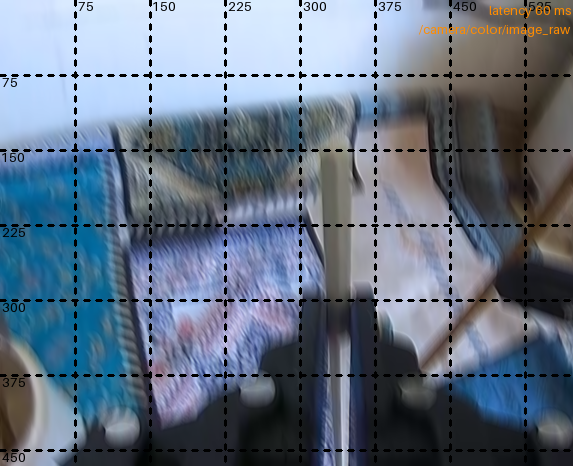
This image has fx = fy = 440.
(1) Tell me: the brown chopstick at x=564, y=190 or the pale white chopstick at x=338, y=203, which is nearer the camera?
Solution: The pale white chopstick
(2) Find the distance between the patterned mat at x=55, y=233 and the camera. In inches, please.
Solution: 14.4 inches
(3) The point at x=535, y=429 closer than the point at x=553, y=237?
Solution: Yep
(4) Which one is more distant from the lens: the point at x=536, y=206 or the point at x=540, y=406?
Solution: The point at x=536, y=206
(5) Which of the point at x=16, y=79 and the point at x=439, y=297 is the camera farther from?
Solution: The point at x=439, y=297
